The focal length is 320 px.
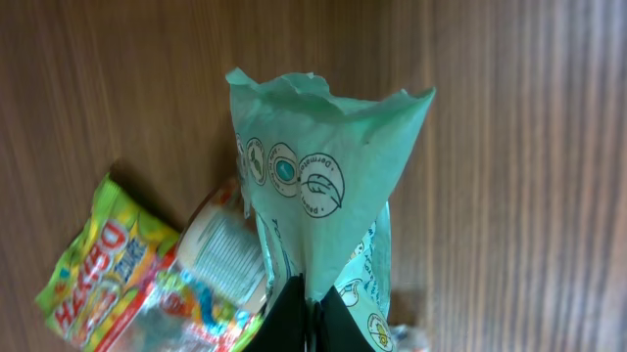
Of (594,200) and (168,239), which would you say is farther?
(168,239)

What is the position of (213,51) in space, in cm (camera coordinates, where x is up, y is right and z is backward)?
(8.3, -6.5, -21.3)

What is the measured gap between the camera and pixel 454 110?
193 millimetres

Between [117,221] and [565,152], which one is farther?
[117,221]

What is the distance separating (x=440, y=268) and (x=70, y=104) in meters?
0.299

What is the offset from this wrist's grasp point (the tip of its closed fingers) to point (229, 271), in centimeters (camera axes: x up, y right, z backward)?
(-1.7, -4.3, -7.5)

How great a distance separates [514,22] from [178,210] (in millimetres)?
254

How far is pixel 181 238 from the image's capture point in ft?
0.579

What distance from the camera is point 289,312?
0.069 meters

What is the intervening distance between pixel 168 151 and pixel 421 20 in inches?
7.55

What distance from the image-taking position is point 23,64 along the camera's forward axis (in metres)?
0.243

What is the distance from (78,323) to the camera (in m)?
0.236

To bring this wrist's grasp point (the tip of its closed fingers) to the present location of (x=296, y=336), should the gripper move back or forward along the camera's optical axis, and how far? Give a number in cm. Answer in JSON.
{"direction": "back", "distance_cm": 3.3}

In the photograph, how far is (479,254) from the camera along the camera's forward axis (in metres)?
0.209

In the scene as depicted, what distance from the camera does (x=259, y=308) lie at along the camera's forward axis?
0.591 ft

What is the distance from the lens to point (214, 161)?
0.755 feet

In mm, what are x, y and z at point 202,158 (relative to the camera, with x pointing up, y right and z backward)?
(12, -79, -231)

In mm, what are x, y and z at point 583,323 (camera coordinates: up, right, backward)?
(-97, 178, -205)

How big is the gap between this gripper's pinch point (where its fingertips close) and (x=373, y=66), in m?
0.149

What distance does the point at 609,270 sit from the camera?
19.6 centimetres

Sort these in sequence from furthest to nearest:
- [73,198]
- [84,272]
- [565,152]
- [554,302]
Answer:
1. [73,198]
2. [84,272]
3. [554,302]
4. [565,152]

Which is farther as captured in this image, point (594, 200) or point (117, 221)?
point (117, 221)

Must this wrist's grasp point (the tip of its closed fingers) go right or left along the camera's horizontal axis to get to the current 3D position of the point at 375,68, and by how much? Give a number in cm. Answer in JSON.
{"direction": "right", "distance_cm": 4.0}

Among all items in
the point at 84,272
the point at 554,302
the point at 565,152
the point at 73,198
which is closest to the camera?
the point at 565,152

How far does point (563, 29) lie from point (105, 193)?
0.308 metres

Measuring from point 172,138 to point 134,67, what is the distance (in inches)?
2.21

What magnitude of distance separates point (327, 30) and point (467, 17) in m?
0.081
